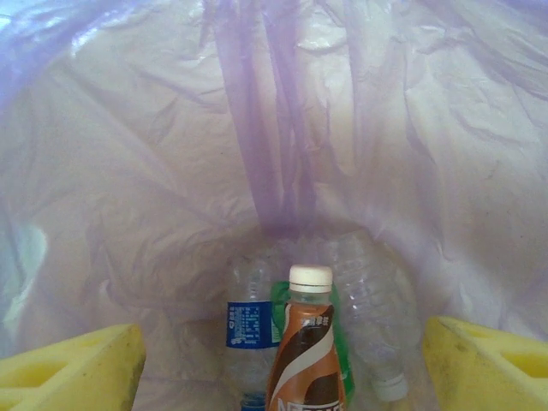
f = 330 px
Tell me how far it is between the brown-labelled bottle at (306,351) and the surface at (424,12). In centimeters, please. about 20.7 centimeters
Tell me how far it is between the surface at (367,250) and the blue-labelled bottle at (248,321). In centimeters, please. about 14.5 centimeters
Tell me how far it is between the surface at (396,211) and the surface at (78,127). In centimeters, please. about 18.9 centimeters
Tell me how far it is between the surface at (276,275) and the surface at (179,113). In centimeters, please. about 22.8 centimeters
